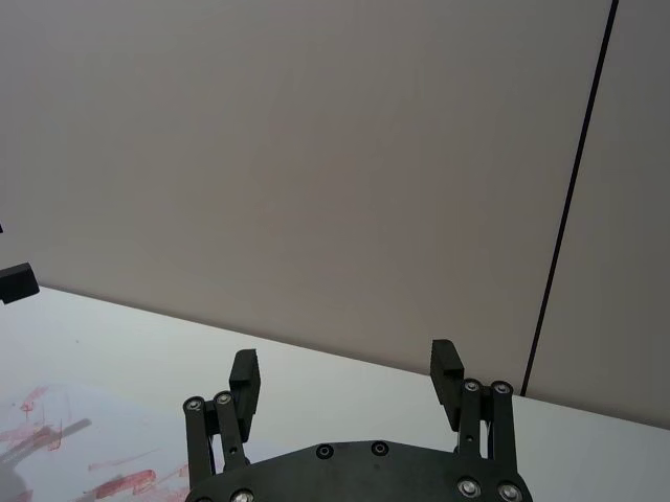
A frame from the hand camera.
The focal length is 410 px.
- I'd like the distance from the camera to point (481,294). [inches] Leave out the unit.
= 17.2
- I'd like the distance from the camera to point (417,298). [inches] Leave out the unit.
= 18.0
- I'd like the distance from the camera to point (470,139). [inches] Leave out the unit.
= 15.6
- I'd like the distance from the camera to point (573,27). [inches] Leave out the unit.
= 13.5
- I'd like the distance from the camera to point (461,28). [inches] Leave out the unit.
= 14.5
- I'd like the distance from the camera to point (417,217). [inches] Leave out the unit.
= 17.0
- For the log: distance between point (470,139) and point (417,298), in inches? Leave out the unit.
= 6.9
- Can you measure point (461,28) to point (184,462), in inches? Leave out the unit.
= 17.8
